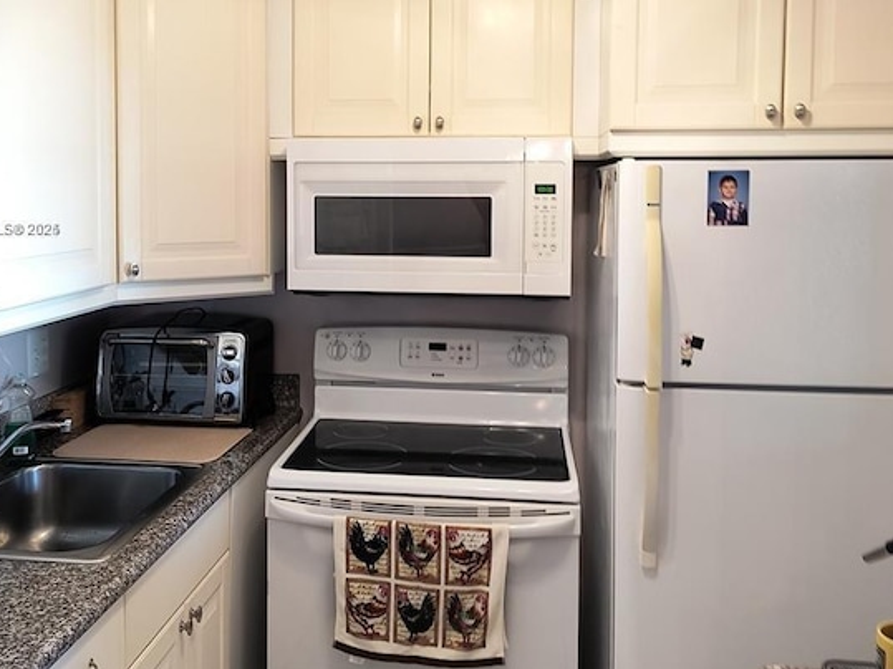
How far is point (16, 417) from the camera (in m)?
2.16
